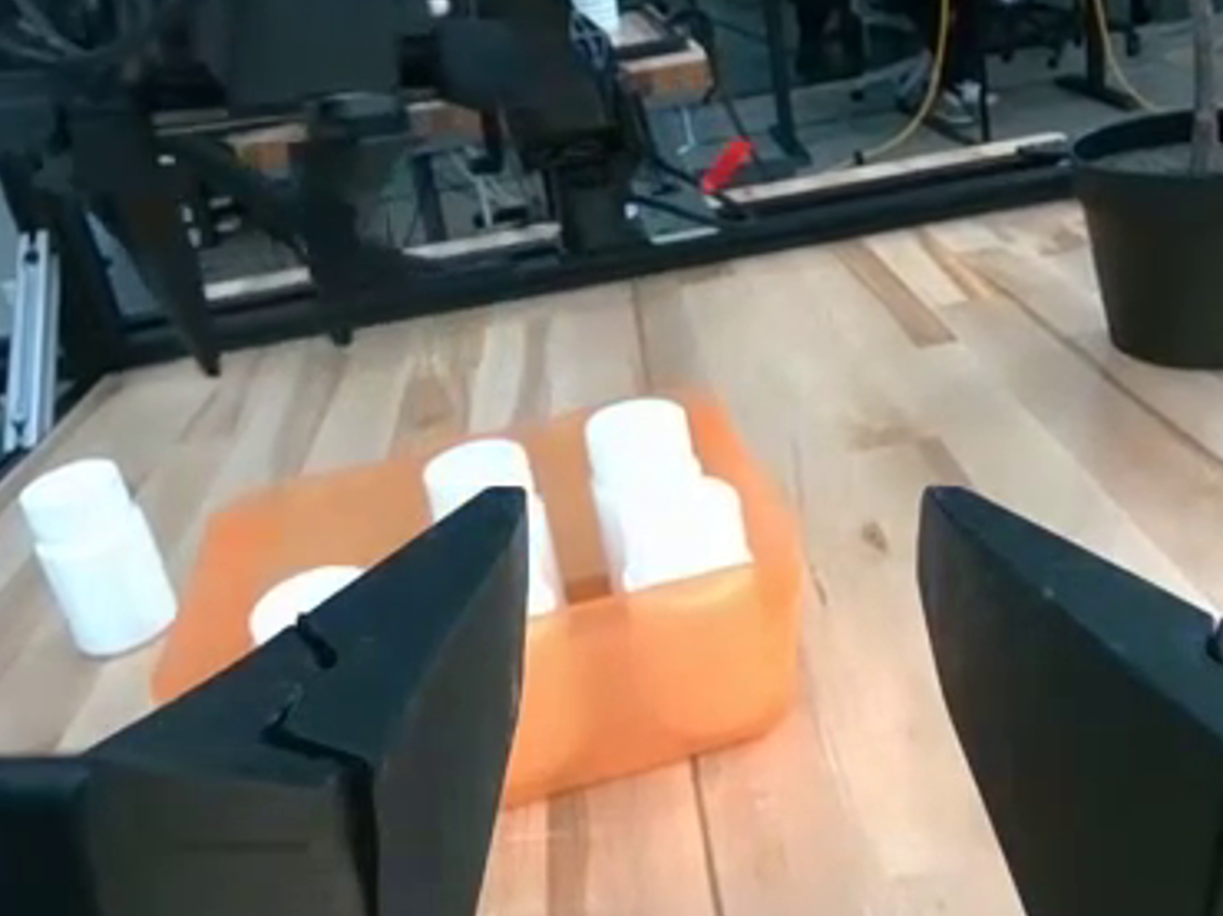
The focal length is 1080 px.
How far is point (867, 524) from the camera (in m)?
0.43
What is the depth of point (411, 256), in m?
0.80
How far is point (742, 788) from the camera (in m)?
0.32
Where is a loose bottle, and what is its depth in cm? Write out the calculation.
Pixel: (94, 557)
Edge pixels: (60, 466), (137, 645)
Size in the image = √((137 - 60)² + (645 - 466)²) = 195 px
True size ≈ 7.9 cm
Distance = focal length · true size / size in the image = 1080 · 7.9 / 195 = 43.8 cm
